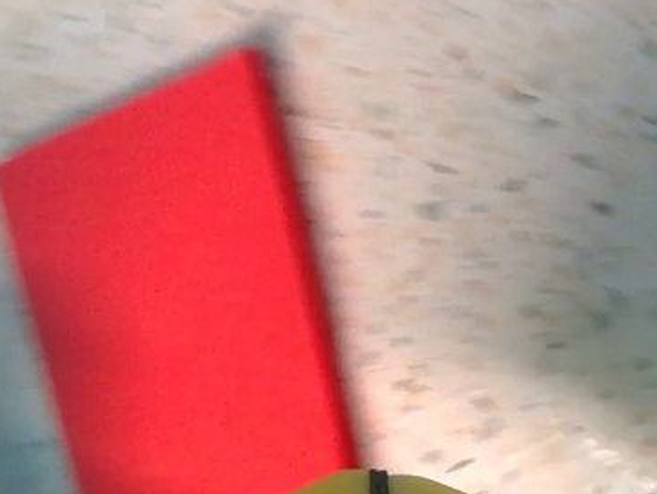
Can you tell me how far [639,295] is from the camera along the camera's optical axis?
9.9 cm

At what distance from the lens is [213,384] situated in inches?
5.85

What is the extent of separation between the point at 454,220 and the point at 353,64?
3.3 centimetres

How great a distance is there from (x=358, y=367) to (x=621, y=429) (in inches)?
1.86

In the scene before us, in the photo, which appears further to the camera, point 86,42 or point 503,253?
point 86,42

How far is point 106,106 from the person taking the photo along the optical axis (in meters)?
0.163

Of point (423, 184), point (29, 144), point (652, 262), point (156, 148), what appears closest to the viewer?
point (652, 262)

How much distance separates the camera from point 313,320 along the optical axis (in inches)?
5.19

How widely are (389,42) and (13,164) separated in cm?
10.5

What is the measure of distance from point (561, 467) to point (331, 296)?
1.96 inches

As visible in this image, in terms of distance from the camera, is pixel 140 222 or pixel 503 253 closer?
pixel 503 253

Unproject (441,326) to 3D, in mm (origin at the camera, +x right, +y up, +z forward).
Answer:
(19, -13, 119)

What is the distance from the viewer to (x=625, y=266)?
0.328 ft

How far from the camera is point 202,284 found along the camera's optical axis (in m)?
0.146

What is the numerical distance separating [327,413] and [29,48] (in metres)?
0.116

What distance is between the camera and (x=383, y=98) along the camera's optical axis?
4.72 inches

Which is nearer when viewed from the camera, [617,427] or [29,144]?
[617,427]

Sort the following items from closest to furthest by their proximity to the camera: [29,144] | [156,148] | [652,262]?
[652,262]
[156,148]
[29,144]

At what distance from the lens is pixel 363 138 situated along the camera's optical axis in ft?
0.405

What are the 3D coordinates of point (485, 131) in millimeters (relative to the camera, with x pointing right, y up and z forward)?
(25, 18, 110)

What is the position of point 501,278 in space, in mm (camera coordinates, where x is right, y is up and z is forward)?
(28, -5, 112)

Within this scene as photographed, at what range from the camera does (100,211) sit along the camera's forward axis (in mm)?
161

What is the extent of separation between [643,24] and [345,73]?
0.050 m
